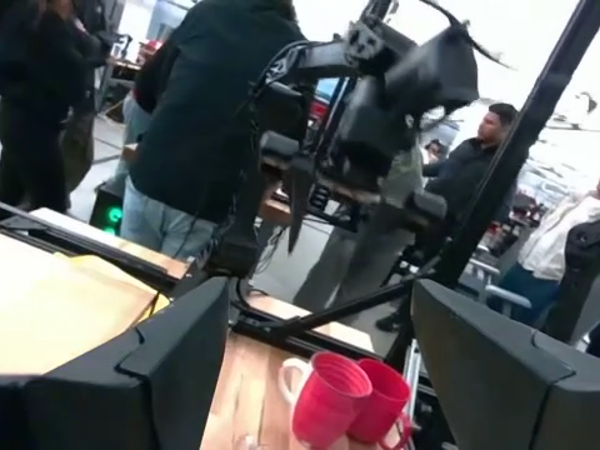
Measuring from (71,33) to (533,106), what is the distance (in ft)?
5.235

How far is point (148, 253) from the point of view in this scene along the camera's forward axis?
2.684 ft

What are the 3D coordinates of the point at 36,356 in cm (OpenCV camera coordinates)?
(-19.8, 9.9, 29.6)

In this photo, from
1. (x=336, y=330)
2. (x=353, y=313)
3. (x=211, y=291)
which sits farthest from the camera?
(x=336, y=330)

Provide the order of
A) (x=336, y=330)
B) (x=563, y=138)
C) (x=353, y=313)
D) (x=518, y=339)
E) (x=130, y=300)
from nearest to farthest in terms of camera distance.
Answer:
(x=518, y=339), (x=130, y=300), (x=353, y=313), (x=336, y=330), (x=563, y=138)

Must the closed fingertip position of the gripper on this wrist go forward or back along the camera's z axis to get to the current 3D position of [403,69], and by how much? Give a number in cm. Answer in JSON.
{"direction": "forward", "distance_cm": 24.5}

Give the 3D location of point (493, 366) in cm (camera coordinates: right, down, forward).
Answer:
(3.4, 2.5, 7.1)

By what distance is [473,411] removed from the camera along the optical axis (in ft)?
0.255

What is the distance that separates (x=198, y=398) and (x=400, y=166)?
33.3 cm

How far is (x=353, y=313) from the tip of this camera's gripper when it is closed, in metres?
0.618

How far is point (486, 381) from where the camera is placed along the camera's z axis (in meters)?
0.073

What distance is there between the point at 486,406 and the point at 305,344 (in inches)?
27.66

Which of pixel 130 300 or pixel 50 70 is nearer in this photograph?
pixel 130 300

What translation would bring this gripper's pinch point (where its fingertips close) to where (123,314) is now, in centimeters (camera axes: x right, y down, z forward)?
(-18.1, 6.7, 28.0)

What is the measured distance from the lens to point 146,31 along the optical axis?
4041 mm

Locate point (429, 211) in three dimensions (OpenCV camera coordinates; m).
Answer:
(0.125, -0.013, 0.396)

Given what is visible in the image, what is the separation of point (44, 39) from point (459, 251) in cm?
157.3

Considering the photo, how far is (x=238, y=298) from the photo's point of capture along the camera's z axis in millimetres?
740

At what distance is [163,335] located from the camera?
0.231 ft

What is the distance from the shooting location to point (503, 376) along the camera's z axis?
0.069 meters

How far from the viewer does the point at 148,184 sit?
1138mm

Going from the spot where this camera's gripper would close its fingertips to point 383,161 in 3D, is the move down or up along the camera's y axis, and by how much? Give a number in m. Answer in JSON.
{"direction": "up", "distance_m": 0.077}

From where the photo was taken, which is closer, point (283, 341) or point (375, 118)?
point (375, 118)

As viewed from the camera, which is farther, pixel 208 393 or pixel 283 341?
pixel 283 341

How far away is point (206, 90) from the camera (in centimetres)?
110.5

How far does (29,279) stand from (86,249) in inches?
13.94

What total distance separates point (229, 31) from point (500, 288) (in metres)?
2.127
